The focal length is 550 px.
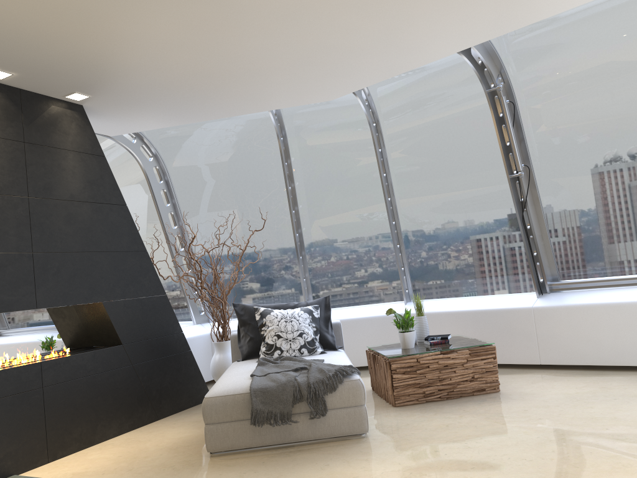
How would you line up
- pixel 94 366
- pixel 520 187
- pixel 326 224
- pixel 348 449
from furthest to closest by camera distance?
pixel 326 224, pixel 520 187, pixel 94 366, pixel 348 449

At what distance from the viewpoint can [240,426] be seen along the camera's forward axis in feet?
12.6

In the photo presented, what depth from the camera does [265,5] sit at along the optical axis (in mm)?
3490

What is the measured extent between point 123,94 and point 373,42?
2175 mm

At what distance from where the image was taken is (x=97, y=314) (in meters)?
4.87

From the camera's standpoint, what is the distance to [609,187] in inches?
208

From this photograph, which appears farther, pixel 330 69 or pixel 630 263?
pixel 630 263

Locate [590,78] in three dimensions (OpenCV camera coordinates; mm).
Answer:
(2508, -1485, 5096)

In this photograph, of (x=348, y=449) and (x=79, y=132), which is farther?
(x=79, y=132)

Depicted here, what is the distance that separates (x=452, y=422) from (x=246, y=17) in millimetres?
3172

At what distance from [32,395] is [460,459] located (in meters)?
3.09

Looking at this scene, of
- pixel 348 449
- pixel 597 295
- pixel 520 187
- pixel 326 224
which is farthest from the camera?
pixel 326 224

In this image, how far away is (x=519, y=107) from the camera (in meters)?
5.55

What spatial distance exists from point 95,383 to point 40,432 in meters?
0.58

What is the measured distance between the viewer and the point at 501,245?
6104mm

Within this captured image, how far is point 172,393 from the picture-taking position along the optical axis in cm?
537

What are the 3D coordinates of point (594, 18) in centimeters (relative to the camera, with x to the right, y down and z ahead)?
(238, -190, 476)

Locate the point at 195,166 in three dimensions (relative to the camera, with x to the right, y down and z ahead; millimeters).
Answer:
(-1552, -911, 6934)

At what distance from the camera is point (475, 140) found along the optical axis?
233 inches

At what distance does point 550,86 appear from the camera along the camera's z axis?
17.4 ft

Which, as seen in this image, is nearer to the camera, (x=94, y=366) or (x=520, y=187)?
(x=94, y=366)

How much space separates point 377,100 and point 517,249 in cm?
227

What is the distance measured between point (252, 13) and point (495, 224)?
3.68 m
